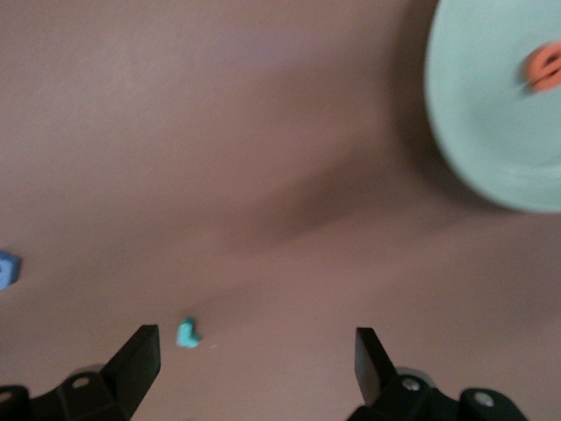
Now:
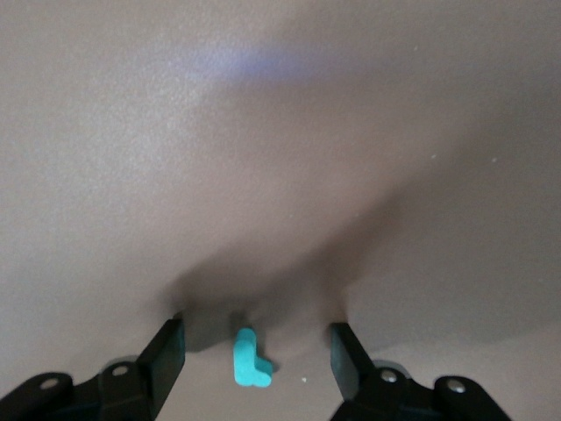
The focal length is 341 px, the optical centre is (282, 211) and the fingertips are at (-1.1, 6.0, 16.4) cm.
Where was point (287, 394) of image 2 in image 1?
[204, 352]
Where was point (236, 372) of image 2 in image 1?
[177, 339]
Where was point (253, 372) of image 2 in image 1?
[187, 339]
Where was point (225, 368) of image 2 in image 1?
[170, 336]
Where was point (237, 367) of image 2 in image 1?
[179, 336]
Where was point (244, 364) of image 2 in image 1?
[183, 335]
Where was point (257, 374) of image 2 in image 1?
[189, 340]
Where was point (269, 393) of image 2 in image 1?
[194, 351]
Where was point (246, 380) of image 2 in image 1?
[182, 343]
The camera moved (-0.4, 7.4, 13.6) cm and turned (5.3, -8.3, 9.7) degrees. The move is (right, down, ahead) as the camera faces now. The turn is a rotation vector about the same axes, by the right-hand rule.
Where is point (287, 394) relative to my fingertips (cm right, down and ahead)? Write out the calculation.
Match in image 1: (204, 352)
Lens distortion: small
Without the rotation = (204, 352) rotated by (-5.3, 8.3, -9.7) degrees = (280, 395)
Parallax in x = 280 - 287 = -7 px, too small to triangulate
Depth ≈ 16.1 cm
Right of the camera = (x - centre x) * depth / focal length = (287 - 282) * 16.1 / 341 = 0.2 cm
Down from the camera = (y - centre y) * depth / focal length = (394 - 211) * 16.1 / 341 = 8.6 cm
From the fingertips = (right, down, depth) - fingertips = (0.2, 8.6, 16.1) - (-1.1, 6.0, 16.4) = (1.3, 2.6, -0.3) cm
Between the fingers? no
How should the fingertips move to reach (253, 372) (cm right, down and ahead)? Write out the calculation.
Match in image 1: (187, 339)
Lens distortion: small, but the shift is too small to rely on once the turn is undone
Depth ≈ 14.5 cm
Right of the camera = (x - centre x) * depth / focal length = (253 - 282) * 14.5 / 341 = -1.2 cm
Down from the camera = (y - centre y) * depth / focal length = (372 - 211) * 14.5 / 341 = 6.8 cm
From the fingertips = (right, down, depth) - fingertips = (-1.2, 6.8, 14.5) - (-1.1, 6.0, 16.4) = (-0.1, 0.8, -1.9) cm
Between the fingers? yes
